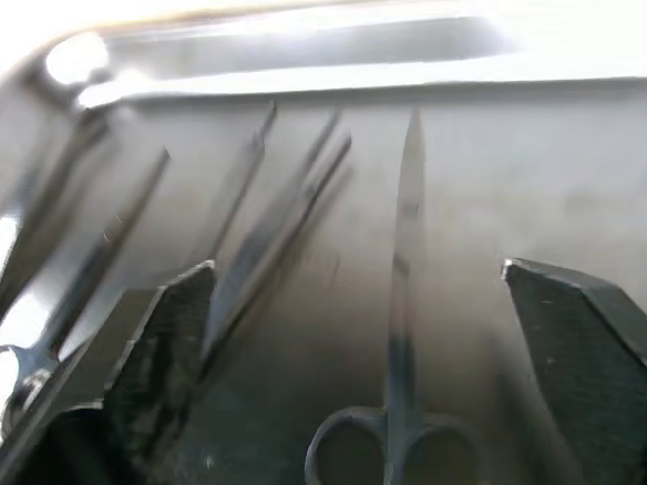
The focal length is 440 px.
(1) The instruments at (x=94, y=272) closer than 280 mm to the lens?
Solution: Yep.
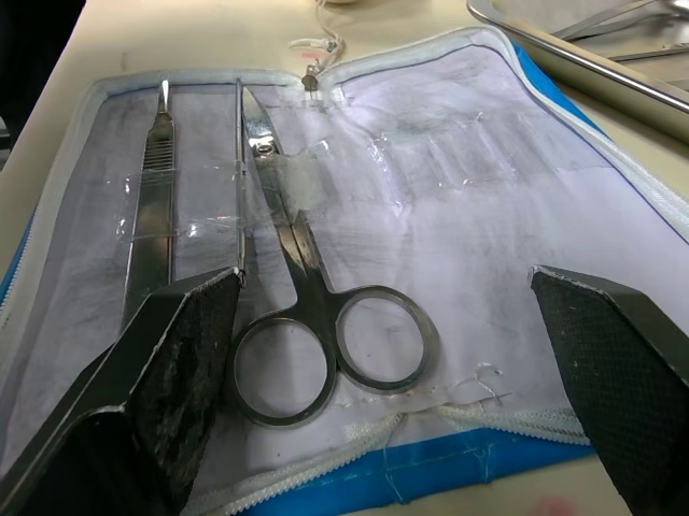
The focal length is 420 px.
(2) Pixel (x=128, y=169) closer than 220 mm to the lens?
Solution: Yep.
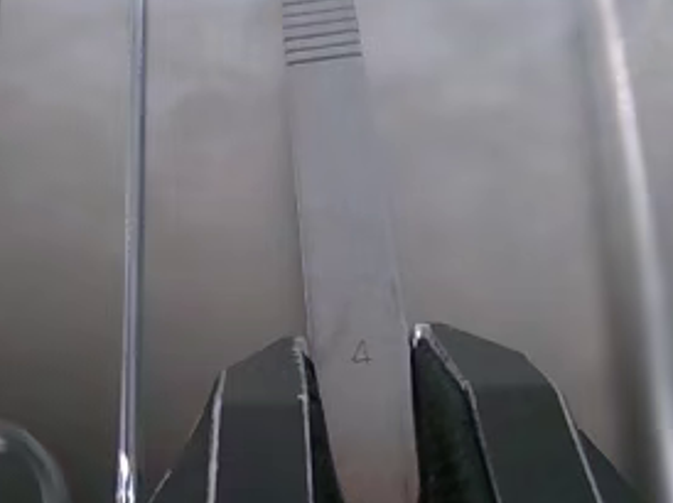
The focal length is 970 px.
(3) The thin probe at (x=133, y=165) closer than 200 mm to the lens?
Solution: Yep.
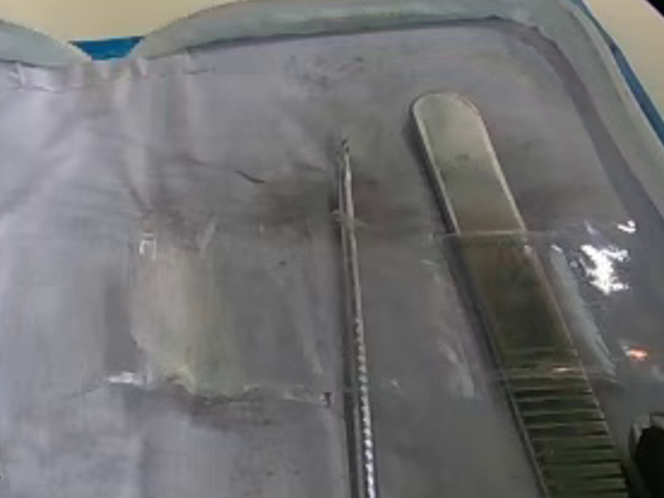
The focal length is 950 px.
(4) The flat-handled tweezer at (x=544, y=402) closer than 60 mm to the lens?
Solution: Nope.
